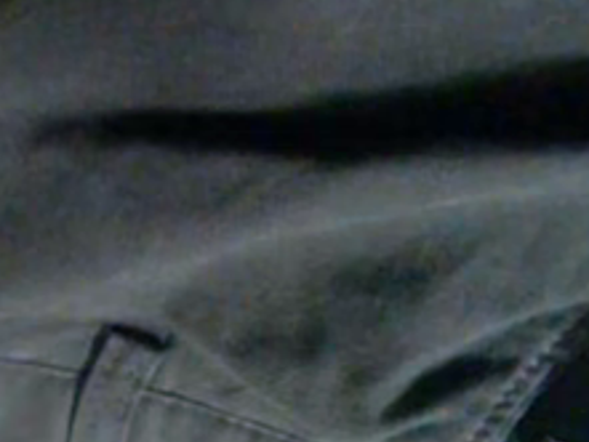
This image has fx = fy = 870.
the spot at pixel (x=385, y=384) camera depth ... 166 mm
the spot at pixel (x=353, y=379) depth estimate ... 165 mm
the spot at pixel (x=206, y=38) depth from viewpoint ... 123 mm
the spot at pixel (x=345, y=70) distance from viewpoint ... 134 mm
